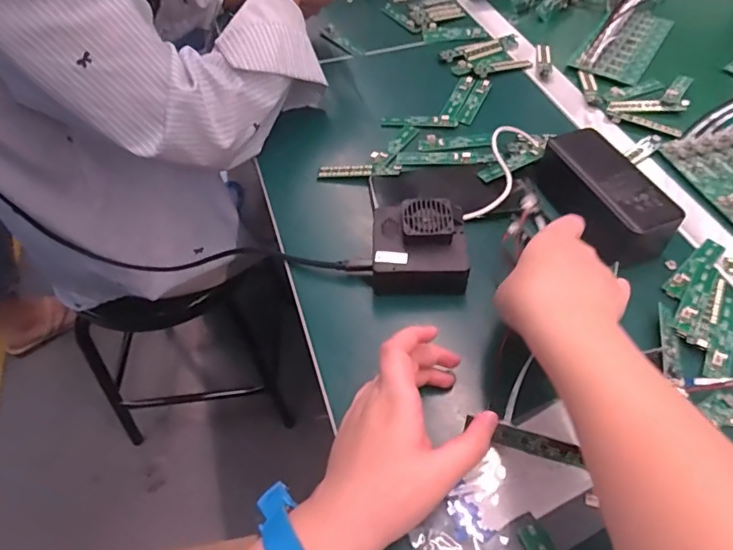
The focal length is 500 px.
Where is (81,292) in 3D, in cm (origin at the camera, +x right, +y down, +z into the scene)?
(-39.2, 2.3, 70.1)

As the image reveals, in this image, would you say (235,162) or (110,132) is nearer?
(110,132)

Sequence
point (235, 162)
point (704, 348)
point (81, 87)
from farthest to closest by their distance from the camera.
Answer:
1. point (235, 162)
2. point (81, 87)
3. point (704, 348)

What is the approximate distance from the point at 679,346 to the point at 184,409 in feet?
3.268

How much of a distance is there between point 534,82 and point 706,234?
0.266 m

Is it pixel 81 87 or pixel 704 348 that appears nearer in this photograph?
pixel 704 348

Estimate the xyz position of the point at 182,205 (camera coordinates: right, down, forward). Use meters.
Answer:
(-0.213, -0.081, 0.585)

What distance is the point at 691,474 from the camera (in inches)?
7.60

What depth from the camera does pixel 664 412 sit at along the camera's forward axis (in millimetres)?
217

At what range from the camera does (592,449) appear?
22.1 centimetres

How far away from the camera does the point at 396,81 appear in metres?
0.608

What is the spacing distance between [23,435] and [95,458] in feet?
0.532

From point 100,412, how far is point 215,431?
0.246m

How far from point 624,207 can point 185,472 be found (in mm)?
989

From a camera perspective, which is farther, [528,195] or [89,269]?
[89,269]

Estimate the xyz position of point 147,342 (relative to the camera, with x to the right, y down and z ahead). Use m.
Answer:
(-0.513, 0.158, 1.188)

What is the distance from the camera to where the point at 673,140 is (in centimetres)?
50.5

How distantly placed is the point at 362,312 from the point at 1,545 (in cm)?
103.5

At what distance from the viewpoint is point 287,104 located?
55.4cm

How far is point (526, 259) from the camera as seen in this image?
332 millimetres

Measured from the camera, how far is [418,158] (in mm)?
505

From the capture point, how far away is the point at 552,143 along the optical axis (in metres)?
0.449

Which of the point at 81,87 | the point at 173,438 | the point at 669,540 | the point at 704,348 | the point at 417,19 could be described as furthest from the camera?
the point at 173,438
